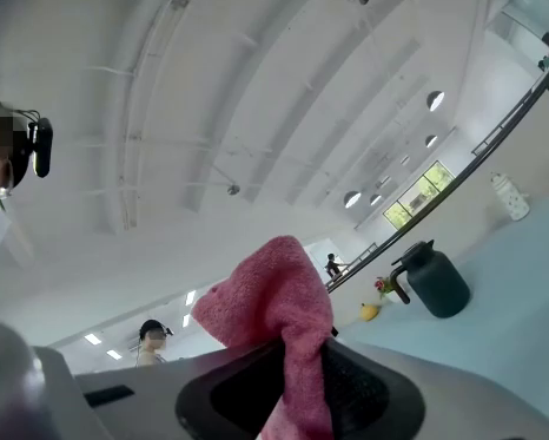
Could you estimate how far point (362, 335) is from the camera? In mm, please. 643 mm.
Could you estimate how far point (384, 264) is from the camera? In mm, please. 750 mm.
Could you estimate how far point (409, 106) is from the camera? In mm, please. 3948 mm.
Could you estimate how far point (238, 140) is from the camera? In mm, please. 3081 mm.
